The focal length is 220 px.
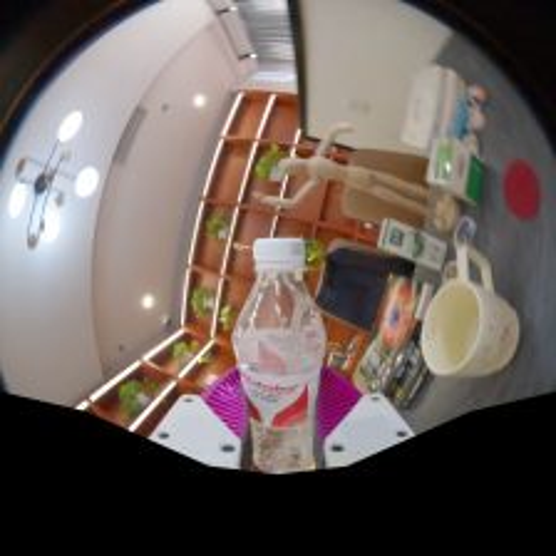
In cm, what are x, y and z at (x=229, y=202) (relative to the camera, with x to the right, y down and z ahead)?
(-54.4, -82.6, 225.6)

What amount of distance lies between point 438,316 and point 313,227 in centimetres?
215.8

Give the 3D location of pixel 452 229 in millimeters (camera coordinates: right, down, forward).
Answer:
(303, -83, 278)

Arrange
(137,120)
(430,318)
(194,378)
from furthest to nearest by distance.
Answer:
1. (194,378)
2. (137,120)
3. (430,318)

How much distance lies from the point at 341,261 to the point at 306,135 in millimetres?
799

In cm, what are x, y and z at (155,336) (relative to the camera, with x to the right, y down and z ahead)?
(-148.5, 70.8, 223.1)

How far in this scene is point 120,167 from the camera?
1140 mm

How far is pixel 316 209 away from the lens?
87.77 inches

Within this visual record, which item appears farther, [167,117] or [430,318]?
[167,117]

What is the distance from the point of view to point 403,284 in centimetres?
37.3

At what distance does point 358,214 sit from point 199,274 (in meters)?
2.163

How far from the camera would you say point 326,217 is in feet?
7.366

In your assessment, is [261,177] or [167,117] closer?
[167,117]

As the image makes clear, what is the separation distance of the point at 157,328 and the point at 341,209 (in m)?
2.519

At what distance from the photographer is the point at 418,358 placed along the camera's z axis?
28.0 centimetres

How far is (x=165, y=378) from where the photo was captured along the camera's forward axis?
67.37 inches

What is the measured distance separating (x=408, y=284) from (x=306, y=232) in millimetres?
2006

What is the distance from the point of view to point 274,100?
1.999m

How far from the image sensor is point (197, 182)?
2252mm

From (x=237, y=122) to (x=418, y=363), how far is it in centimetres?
293.8

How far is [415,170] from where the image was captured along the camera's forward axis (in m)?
0.746

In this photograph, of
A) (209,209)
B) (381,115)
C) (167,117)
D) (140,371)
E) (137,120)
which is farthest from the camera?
(209,209)

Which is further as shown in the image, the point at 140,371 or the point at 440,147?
the point at 140,371
